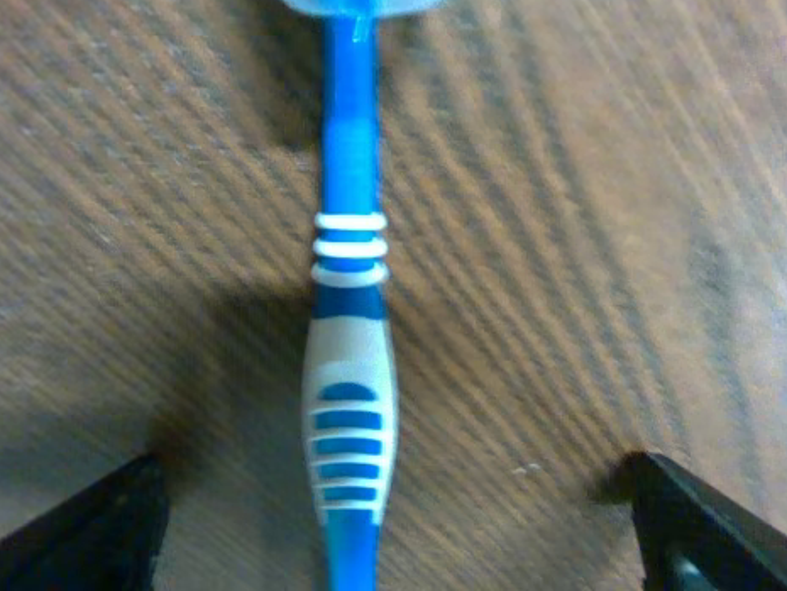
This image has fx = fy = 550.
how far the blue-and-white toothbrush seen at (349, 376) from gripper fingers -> Around 27 millimetres, I'd say.
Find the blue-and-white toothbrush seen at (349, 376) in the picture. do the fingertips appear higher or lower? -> The fingertips are lower in the picture.
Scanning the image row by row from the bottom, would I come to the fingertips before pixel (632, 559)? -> No.
